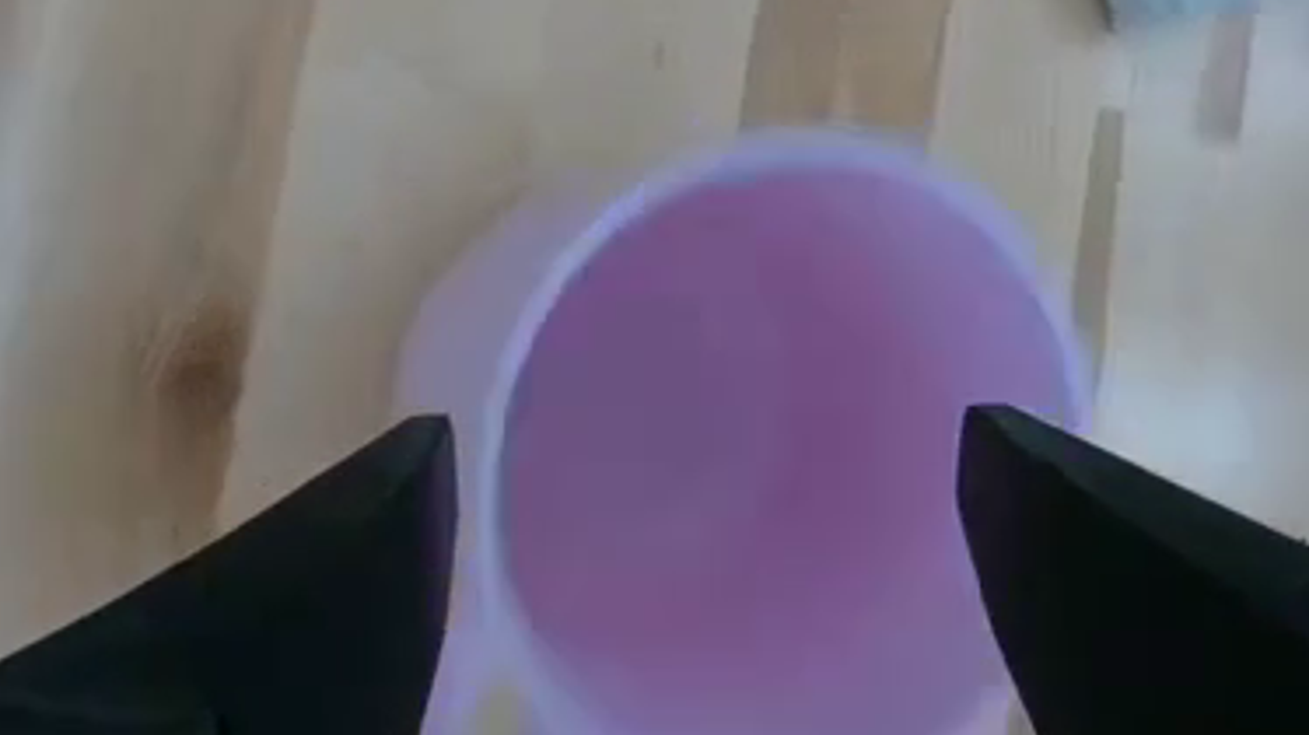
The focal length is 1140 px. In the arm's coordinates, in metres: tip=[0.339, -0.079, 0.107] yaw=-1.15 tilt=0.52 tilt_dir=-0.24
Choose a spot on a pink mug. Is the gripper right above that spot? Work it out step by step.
Pink mug: at (715, 337)
Spot straight below the gripper: (455, 396)
Error right in the picture ≈ 0.044 m
Error up in the picture ≈ 0.011 m
Picture right, in the arm's axes = (cos(yaw), sin(yaw)) = (cos(-1.15), sin(-1.15)) = (0.408, -0.913)
Picture up, in the arm's axes = (-sin(yaw), cos(yaw)) = (0.913, 0.408)
Move = error right × picture right + error up × picture up = 0.044 × (0.408, -0.913) + 0.011 × (0.913, 0.408) = (0.028, -0.036) m
New position = tip + move = (0.339, -0.079) + (0.028, -0.036) = (0.367, -0.115) m
Distance to move = √(0.028² + (-0.036)²) = 0.046 m
Lined up (within 0.02 m)? 0.046 ≥ 0.02, so no
